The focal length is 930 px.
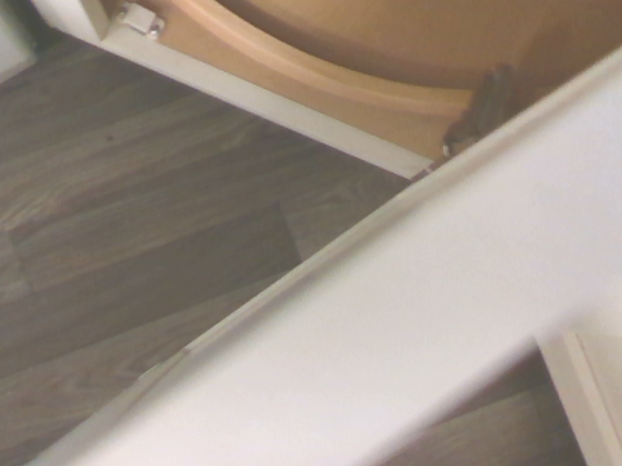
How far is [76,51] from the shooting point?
0.90 metres

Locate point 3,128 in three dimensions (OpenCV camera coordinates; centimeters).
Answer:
(-29.5, -10.1, 89.3)

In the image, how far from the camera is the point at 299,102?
0.83 meters

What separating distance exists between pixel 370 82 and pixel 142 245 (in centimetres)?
28.5

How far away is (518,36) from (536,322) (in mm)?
717

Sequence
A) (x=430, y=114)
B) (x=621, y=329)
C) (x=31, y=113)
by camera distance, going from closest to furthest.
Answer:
(x=621, y=329)
(x=430, y=114)
(x=31, y=113)

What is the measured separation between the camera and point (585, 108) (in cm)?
11.9

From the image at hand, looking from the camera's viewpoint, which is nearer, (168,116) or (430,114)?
(430,114)

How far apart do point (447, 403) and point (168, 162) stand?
0.81m

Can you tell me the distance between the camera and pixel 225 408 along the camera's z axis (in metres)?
0.11

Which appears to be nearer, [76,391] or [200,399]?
[200,399]

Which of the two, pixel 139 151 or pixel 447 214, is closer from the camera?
pixel 447 214

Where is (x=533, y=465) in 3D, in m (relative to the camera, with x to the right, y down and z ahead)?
(0.217, 0.227, 0.920)

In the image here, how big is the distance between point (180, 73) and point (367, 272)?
28.94 inches

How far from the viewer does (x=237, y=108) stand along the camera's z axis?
0.91 meters

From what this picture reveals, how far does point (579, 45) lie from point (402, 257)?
2.437 ft

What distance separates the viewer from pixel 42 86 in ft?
2.94

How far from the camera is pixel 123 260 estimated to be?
90.0 centimetres

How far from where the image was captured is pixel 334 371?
4.50 inches

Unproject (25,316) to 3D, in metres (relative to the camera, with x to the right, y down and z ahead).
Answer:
(-0.273, 0.080, 0.889)

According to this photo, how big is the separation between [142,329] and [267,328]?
803 millimetres

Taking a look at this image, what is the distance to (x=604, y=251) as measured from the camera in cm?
11.8

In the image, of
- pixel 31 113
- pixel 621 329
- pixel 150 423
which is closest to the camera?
pixel 150 423
